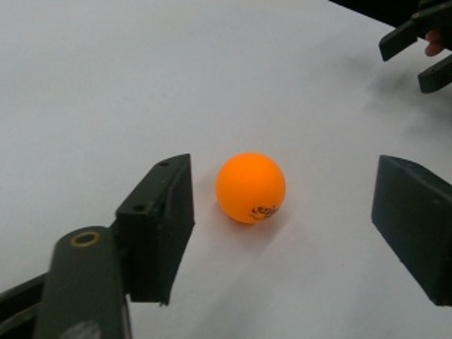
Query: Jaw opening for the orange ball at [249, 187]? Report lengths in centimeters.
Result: About 3.9 cm
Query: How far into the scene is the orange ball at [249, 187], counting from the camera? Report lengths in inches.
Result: About 6.5 in
